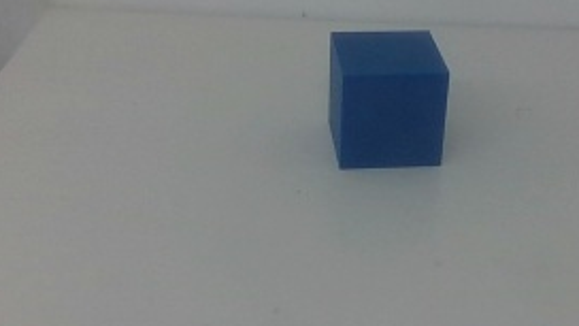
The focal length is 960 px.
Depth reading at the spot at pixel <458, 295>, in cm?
Maybe 38.8 cm.

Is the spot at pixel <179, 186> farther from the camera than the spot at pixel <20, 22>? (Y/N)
N

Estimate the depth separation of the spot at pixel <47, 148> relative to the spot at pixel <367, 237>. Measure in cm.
My estimate is 7.2 cm.

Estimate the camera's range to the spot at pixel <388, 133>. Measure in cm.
46.0 cm, roughly.

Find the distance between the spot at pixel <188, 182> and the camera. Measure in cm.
Maybe 46.7 cm.

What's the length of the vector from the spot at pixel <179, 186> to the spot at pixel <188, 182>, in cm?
Approximately 0.6 cm.

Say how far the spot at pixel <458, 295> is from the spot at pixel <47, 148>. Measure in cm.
I'd say 22.7 cm.

